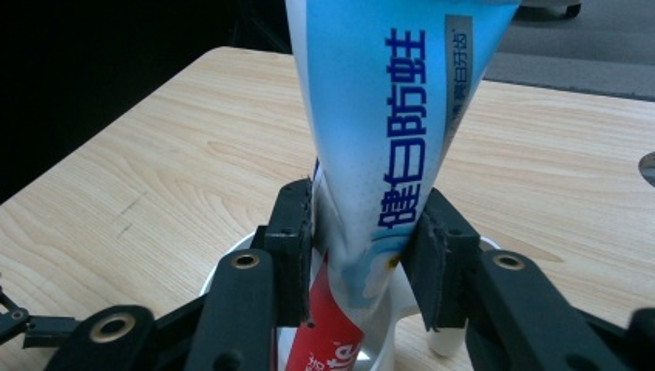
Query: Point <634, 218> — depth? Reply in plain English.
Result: About 22.3 cm.
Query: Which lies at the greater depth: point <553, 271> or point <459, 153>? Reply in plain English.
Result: Point <459, 153> sits farther back.
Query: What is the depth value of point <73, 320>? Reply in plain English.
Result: Close to 21.0 cm.
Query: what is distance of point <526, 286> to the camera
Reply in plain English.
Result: Estimated at 6.1 cm.
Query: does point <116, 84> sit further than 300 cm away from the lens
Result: No
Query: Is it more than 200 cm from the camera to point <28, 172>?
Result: No
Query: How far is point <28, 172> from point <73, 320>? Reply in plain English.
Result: Around 135.2 cm.
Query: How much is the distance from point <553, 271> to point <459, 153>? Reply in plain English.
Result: It comes to 11.6 cm.
